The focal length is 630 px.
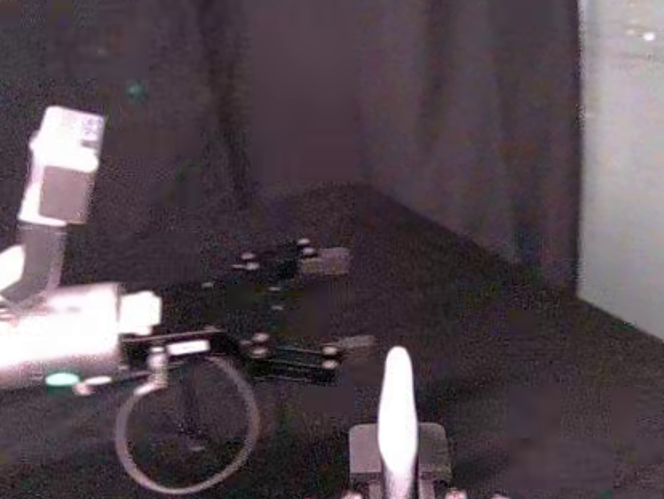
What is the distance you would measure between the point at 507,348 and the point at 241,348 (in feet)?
0.798

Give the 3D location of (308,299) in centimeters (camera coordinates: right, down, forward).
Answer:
(-2.3, 4.9, 64.5)

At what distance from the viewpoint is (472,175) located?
3.055 feet

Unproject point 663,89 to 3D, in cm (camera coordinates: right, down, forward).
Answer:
(41.3, -20.0, 75.9)

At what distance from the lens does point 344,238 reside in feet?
2.501

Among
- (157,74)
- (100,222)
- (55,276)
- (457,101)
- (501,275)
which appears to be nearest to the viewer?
(55,276)

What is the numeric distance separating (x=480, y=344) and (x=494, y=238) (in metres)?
0.457

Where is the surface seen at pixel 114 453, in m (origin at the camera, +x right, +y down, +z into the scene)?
(-0.158, 0.148, 0.473)

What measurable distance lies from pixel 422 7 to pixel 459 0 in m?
0.051

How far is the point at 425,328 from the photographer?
57.0 centimetres

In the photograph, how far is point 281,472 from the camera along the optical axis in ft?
1.439

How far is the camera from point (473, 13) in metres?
0.827

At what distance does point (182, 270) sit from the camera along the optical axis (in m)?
0.749

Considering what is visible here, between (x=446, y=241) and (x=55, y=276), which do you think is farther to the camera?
(x=446, y=241)

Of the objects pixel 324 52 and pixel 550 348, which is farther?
pixel 324 52

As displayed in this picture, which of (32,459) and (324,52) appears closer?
(32,459)

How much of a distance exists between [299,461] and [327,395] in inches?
2.75

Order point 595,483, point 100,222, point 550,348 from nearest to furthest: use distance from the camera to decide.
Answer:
1. point 595,483
2. point 550,348
3. point 100,222

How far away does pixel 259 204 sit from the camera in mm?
896

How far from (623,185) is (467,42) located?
294 mm

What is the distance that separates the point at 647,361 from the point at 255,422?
0.993 ft

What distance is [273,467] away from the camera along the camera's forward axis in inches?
17.47

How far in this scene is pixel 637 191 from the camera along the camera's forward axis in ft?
2.766
